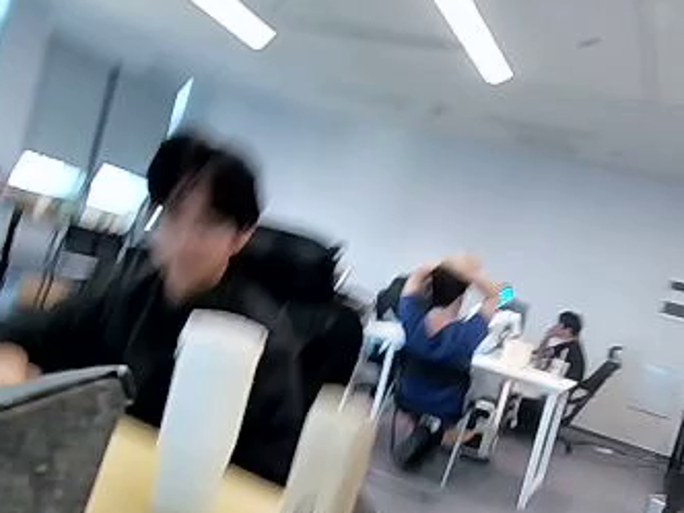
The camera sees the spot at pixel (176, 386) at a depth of 668 mm.
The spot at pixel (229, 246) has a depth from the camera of 1034 mm.
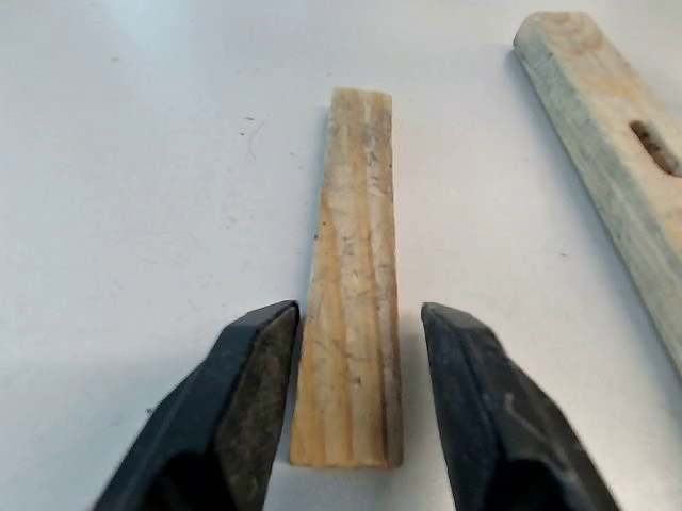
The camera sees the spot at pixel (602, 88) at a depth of 135 mm.
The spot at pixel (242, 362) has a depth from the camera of 65 mm.
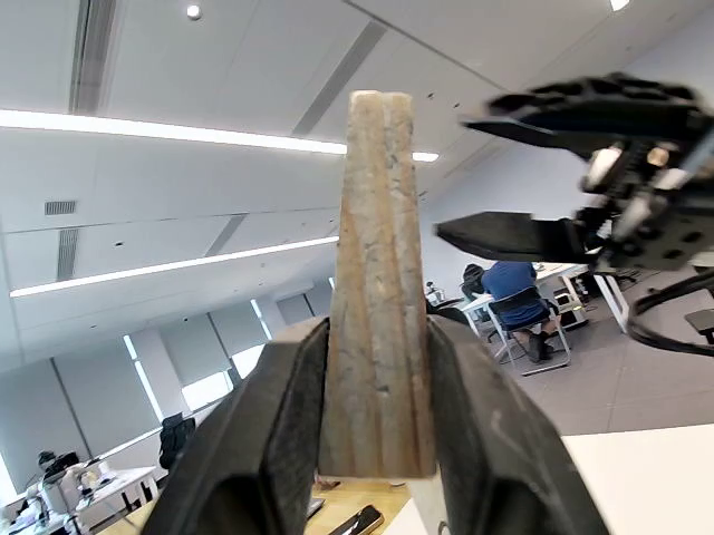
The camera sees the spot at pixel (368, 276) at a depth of 91 mm.
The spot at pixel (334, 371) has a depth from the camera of 84 mm.
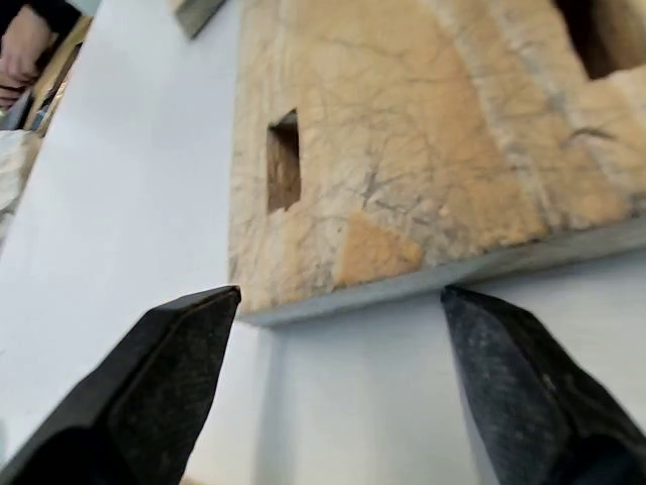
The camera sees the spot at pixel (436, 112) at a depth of 83 mm.
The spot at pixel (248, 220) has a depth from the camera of 115 mm.
